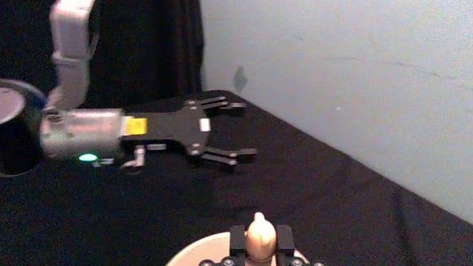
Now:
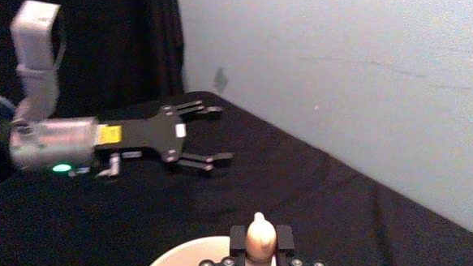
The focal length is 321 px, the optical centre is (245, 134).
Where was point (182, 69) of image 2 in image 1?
[202, 67]
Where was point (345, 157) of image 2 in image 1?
[365, 159]
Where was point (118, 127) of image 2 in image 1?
[144, 119]
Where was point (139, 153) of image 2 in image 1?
[164, 146]
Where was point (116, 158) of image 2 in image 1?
[141, 150]
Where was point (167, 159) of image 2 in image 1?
[191, 152]
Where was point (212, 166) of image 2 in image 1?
[235, 161]
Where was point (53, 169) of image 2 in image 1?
[80, 158]
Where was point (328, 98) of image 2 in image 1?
[351, 99]
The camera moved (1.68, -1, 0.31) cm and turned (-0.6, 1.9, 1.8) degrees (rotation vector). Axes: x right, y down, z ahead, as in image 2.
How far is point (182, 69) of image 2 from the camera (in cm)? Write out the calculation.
Same point in image 1: (202, 67)
Lens distortion: small
Corrected for the turn = (202, 67) rotated by (0.6, -1.9, -1.8) degrees = (189, 65)
Disparity in x = 189 − 182 = 7 px, too small to triangulate
Depth by eye ≈ 100.0 cm
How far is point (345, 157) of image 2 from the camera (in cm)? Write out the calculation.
Same point in image 1: (365, 159)
Lens distortion: small
Corrected for the turn = (365, 159) rotated by (0.6, -1.9, -1.8) degrees = (354, 152)
Disparity in x = 354 − 345 = 9 px, too small to triangulate
Depth by eye ≈ 54.8 cm
